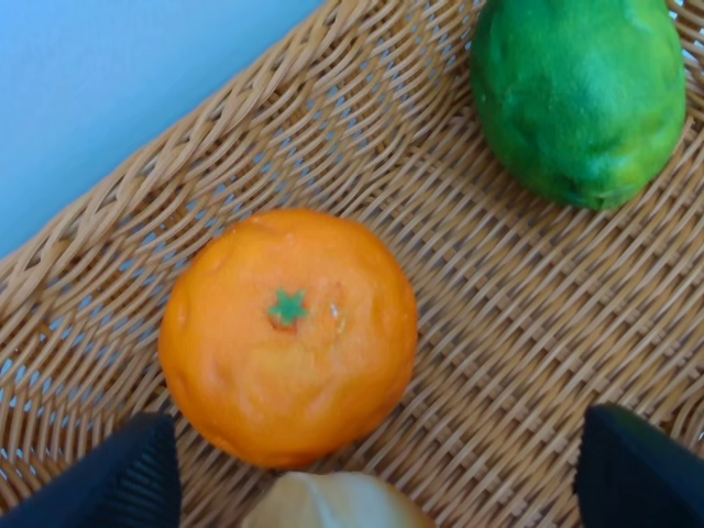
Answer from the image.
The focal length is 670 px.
* **the point at (495, 377)/the point at (95, 230) closer to camera:** point at (95, 230)
* **the point at (111, 182)/the point at (545, 233) closer to camera:** point at (111, 182)
* **Distance (the point at (650, 274), the point at (694, 347)) (m):** 0.030
* **measured distance the point at (95, 230) to the point at (111, 182) (m):** 0.016
* **distance camera to the point at (650, 274) (m):** 0.251
